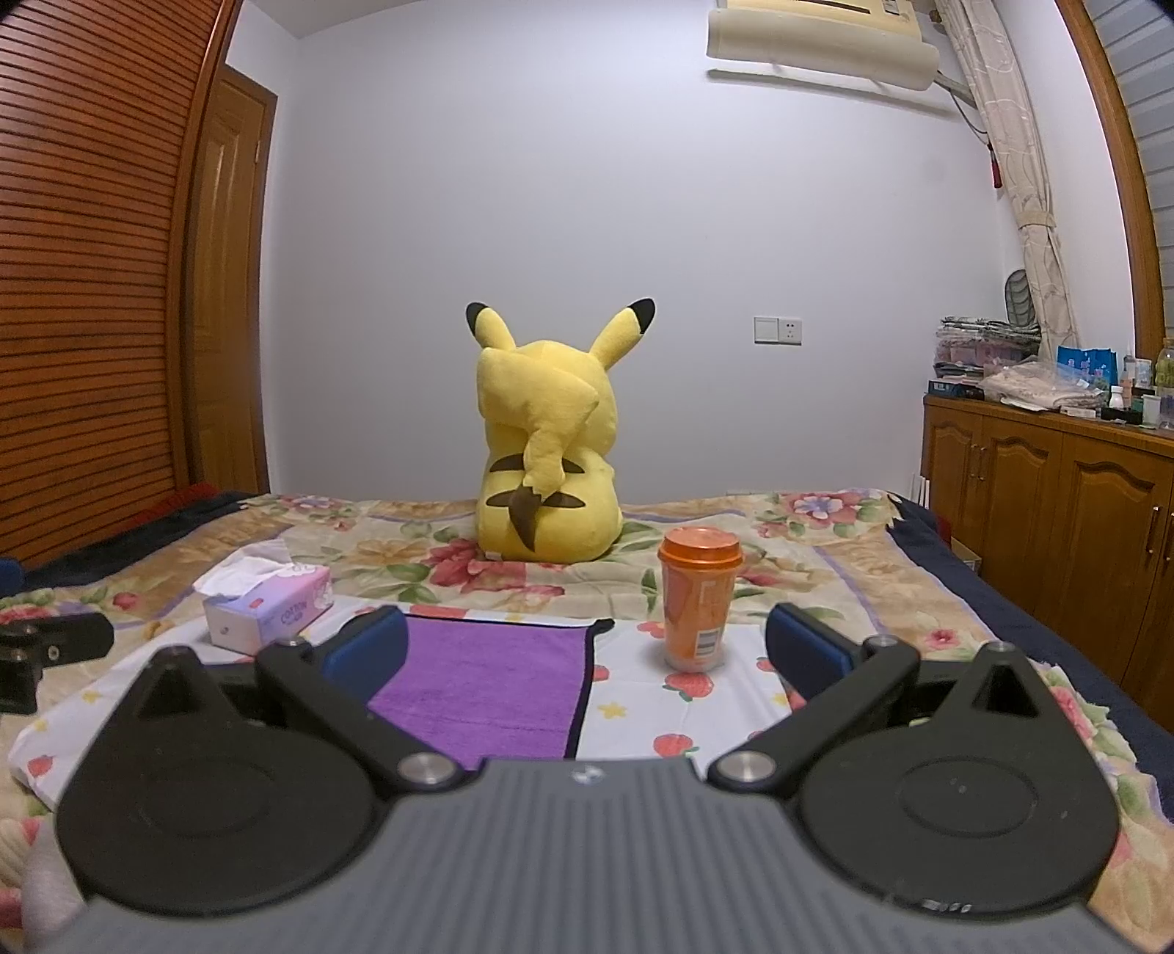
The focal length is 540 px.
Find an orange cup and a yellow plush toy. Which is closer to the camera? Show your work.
Orange cup: at (698, 558), depth ~ 49.0 cm
Yellow plush toy: at (548, 505), depth ~ 83.8 cm
Compare the depths: 49.0 < 83.8
Closer to the camera: orange cup
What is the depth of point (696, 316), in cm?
177.0
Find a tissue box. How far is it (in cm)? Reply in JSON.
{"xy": [279, 607], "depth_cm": 52.1}
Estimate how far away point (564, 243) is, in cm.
175.1
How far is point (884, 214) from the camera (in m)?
1.611
